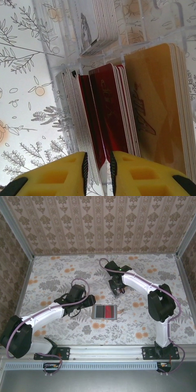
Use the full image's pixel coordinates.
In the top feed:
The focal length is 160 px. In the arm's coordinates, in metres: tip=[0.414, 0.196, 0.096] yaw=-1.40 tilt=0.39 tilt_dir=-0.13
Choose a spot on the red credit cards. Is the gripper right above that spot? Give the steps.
Red credit cards: pixel (108, 110)
Going straight down, the gripper lands at: (94, 144)
Offset right in the image ≈ 0.009 m
Offset up in the image ≈ 0.026 m
Image right, in the arm's axes = (cos(yaw), sin(yaw)) = (cos(-1.40), sin(-1.40)) = (0.170, -0.985)
Image up, in the arm's axes = (-sin(yaw), cos(yaw)) = (0.985, 0.170)
Move = offset right · image right + offset up · image up = 0.009 · (0.170, -0.985) + 0.026 · (0.985, 0.170) = (0.027, -0.004) m
Goal = tip + move = (0.414, 0.196) + (0.027, -0.004) = (0.441, 0.192) m
Length of the move = √(0.027² + (-0.004)²) = 0.027 m
Lined up (within 0.02 m)? 0.027 ≥ 0.02, so no
